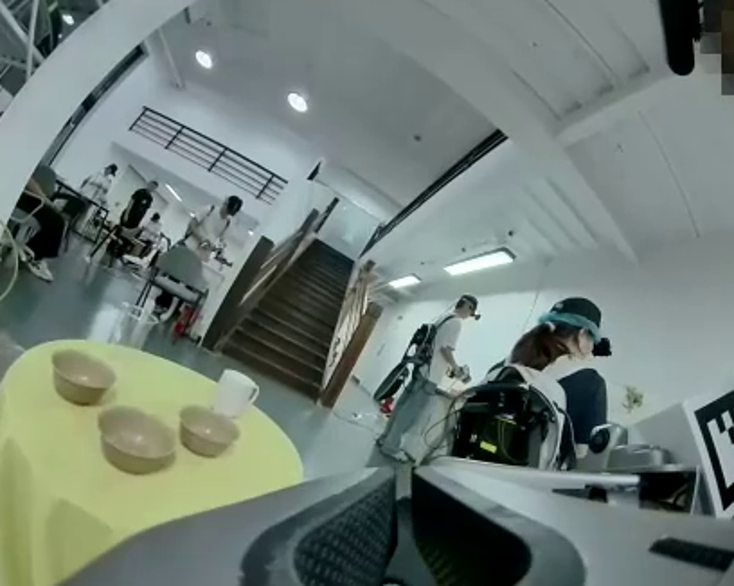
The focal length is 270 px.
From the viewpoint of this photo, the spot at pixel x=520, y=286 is 2830 millimeters away.
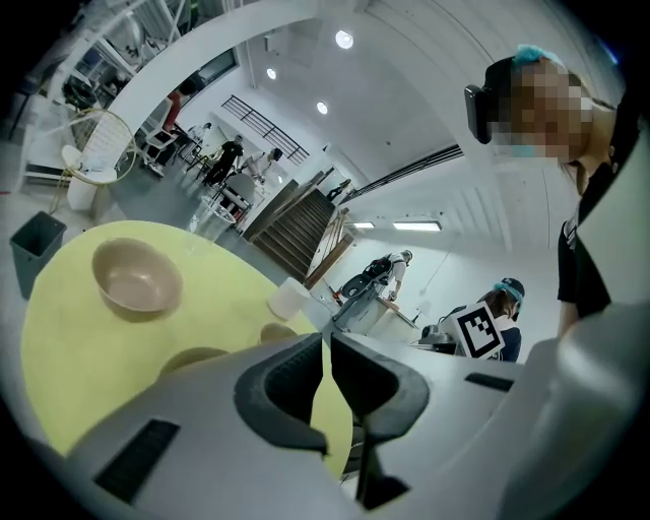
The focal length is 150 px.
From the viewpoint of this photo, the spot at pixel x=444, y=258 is 2252 millimeters away.
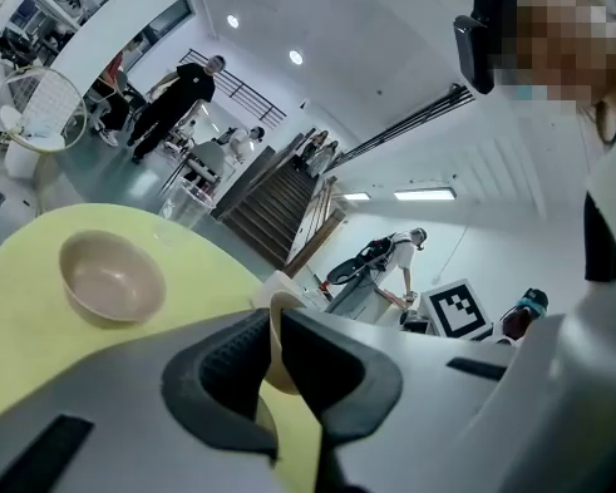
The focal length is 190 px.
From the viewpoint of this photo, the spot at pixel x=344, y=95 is 5241 millimeters away.
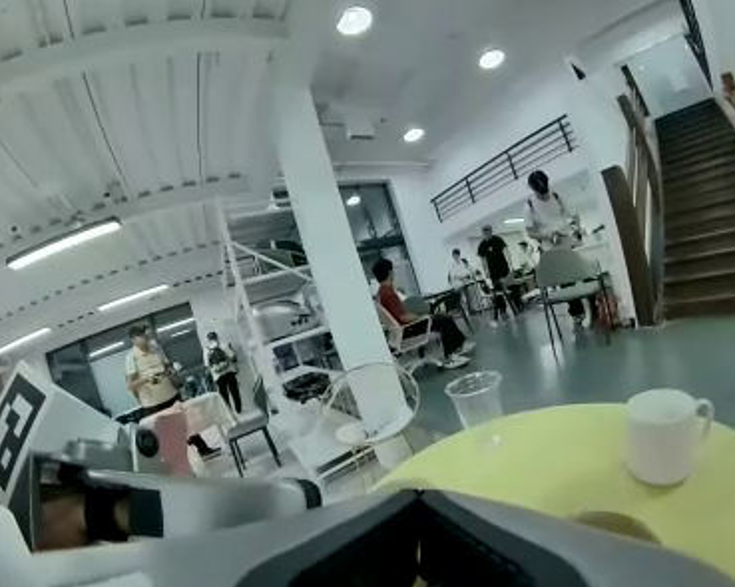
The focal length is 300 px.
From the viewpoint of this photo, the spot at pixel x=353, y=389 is 1835 millimeters away.
